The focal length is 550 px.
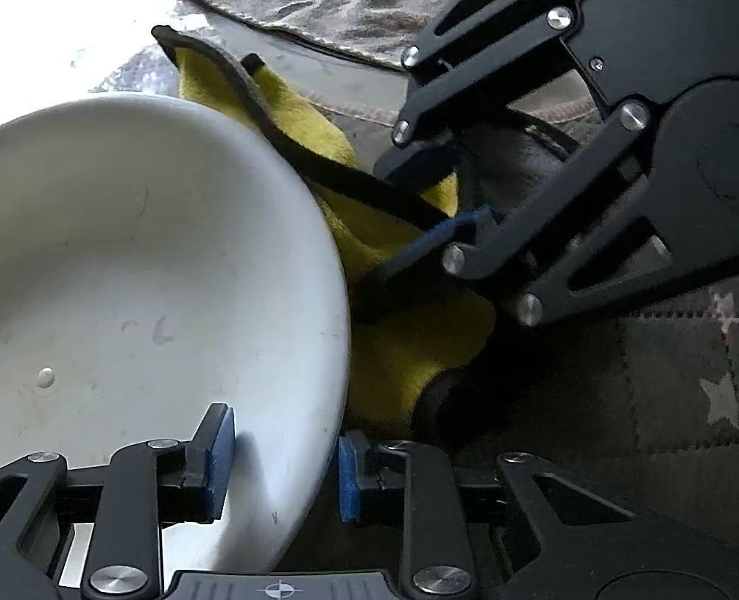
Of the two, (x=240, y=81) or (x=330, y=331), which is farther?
(x=240, y=81)

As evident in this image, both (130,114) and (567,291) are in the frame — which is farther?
(130,114)

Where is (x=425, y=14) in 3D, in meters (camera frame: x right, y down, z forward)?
(0.038, -0.165, 0.289)

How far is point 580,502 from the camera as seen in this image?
88mm

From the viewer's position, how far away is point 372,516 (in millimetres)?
108

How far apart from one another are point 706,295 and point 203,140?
211mm

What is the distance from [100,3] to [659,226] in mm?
382

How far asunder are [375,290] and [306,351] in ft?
0.108

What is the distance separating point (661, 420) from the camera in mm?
179

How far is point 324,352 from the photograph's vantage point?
14.3cm

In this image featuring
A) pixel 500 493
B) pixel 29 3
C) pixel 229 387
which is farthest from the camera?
pixel 29 3

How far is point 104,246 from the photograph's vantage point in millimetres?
201

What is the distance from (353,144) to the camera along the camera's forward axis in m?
0.241

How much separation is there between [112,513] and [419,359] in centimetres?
10.6

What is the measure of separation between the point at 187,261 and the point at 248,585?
0.149m

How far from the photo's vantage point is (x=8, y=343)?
0.184 m

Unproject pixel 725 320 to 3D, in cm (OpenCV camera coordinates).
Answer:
(15.2, 0.9, 19.8)

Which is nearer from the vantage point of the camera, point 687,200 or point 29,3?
point 687,200

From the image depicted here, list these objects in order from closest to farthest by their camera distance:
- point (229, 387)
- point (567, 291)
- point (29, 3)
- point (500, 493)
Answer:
point (500, 493) → point (567, 291) → point (229, 387) → point (29, 3)

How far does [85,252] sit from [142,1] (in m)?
0.220

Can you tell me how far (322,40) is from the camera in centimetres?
28.1

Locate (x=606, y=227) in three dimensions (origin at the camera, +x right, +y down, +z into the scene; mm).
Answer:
(57, -17, 121)

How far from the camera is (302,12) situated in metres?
0.296
